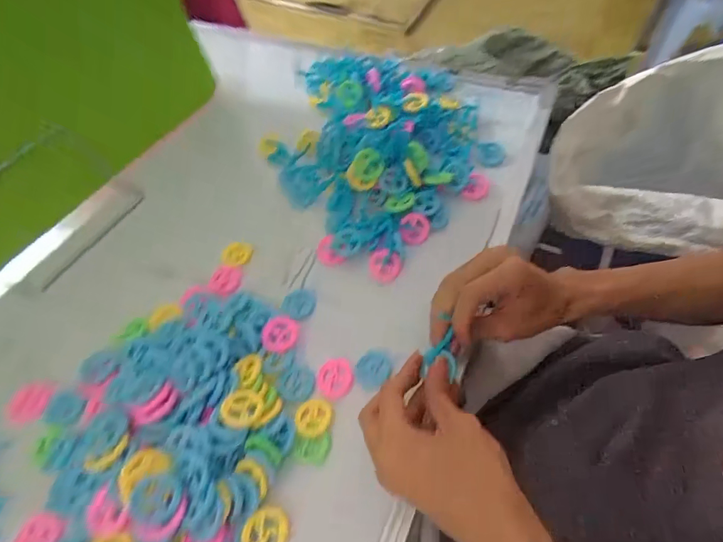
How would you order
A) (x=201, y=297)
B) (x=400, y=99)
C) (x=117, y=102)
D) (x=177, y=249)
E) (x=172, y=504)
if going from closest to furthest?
(x=172, y=504)
(x=201, y=297)
(x=400, y=99)
(x=117, y=102)
(x=177, y=249)

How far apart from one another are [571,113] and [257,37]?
474 millimetres

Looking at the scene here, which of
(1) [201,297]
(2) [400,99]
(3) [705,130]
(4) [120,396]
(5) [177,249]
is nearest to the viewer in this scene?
(4) [120,396]

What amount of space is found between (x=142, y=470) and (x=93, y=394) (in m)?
0.107

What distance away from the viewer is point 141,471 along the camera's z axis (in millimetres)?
296

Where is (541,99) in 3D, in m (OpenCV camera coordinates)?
(0.236, -0.224, 0.503)

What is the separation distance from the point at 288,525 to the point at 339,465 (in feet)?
0.165

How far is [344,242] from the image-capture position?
409 mm

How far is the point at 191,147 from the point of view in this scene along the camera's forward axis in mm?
678

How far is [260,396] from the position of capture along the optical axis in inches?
12.84

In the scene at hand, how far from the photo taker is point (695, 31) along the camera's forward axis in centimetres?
109.9

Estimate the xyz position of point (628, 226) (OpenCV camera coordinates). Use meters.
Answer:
(0.309, -0.052, 0.434)

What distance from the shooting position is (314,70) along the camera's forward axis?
577 millimetres

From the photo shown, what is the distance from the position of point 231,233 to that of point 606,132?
63.6cm

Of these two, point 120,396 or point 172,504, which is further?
point 120,396

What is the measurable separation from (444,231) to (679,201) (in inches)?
10.47

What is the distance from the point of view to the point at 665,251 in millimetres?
423

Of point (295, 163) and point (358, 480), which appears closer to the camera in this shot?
point (358, 480)

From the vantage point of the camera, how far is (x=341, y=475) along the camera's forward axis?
1.003 ft

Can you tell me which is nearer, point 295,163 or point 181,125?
point 295,163

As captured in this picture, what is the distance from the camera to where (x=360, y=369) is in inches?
13.67

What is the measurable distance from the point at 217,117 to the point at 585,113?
1.699 ft

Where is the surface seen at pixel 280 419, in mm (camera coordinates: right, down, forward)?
(-60, 114, 320)
